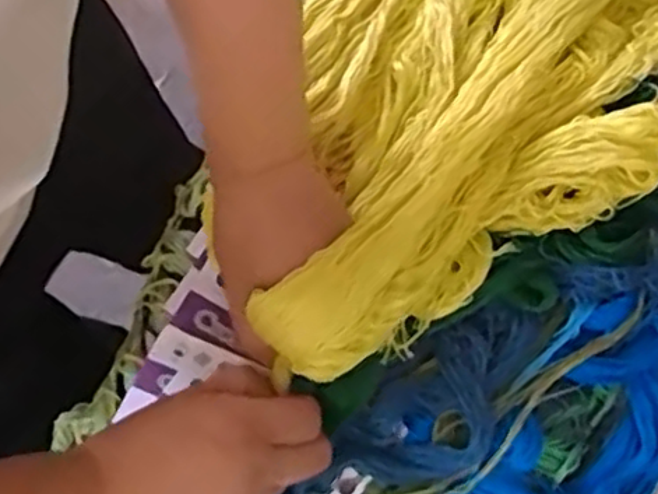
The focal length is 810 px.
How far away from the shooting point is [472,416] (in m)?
0.456

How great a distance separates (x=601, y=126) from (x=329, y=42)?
0.167 meters

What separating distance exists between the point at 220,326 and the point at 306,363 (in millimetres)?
92

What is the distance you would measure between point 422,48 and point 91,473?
11.80 inches

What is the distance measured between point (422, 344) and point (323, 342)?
0.307 ft

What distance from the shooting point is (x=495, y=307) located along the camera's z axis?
474 mm

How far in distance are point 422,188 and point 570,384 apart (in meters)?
0.158

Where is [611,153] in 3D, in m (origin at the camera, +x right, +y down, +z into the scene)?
(0.158, -0.052, 0.444)

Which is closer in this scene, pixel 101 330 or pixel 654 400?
pixel 654 400

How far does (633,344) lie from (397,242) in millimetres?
177

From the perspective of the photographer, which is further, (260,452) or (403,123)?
(403,123)

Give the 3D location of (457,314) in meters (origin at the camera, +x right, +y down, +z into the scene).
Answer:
(0.077, 0.040, 0.476)

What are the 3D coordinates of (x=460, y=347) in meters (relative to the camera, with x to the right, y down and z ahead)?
(0.078, 0.059, 0.470)

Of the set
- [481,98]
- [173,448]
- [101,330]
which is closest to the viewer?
[173,448]

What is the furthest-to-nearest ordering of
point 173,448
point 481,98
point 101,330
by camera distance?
point 101,330
point 481,98
point 173,448

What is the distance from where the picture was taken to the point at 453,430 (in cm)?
46.2

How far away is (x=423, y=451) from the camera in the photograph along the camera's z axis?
1.515 ft

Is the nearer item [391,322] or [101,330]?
[391,322]

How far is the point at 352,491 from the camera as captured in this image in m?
0.479

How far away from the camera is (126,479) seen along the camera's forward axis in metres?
0.395

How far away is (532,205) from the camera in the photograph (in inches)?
18.14

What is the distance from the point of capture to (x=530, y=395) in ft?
1.535

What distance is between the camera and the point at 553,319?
475 mm
